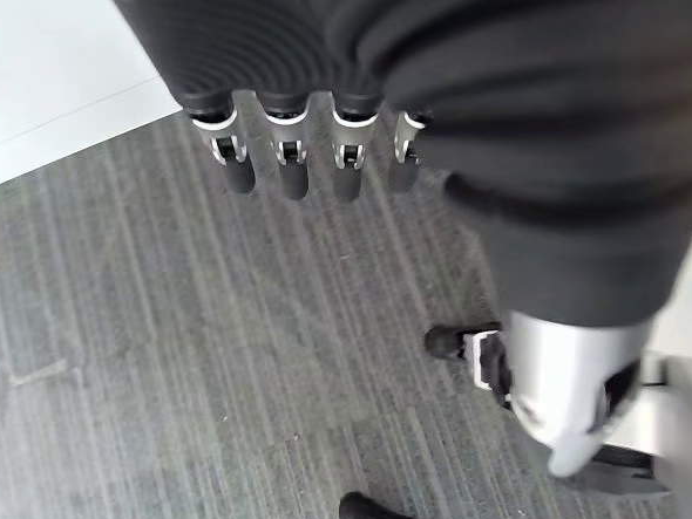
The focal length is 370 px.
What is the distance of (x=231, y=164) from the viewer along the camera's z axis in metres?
0.17

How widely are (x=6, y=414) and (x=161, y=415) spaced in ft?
1.03

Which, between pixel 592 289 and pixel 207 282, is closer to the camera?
pixel 592 289

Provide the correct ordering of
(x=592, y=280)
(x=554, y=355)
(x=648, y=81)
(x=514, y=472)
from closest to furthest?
(x=648, y=81), (x=592, y=280), (x=554, y=355), (x=514, y=472)

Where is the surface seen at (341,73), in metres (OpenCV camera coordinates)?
(-0.001, -0.038, 0.076)

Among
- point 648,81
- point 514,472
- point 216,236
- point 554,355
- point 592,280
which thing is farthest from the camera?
point 216,236

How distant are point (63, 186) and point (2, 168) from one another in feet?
0.49

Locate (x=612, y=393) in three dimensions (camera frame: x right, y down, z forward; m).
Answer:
(0.085, 0.043, 0.116)

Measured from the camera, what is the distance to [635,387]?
4.68 inches

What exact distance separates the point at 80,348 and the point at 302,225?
1.548 ft

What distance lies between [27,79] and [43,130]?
0.412ft

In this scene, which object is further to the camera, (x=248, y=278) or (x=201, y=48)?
(x=248, y=278)

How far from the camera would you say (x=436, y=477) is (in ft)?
1.88

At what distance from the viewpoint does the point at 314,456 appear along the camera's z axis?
0.60 metres

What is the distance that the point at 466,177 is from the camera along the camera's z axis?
0.07 metres

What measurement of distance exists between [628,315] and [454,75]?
0.07 m

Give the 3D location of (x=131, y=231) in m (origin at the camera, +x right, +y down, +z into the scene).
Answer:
(-0.398, -0.052, 0.694)

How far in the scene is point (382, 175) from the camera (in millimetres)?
645

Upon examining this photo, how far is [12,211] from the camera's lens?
73.7cm

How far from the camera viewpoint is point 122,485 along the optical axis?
0.64 meters

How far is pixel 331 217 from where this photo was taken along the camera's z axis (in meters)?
0.65

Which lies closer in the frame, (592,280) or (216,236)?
(592,280)

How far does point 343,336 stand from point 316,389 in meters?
0.10
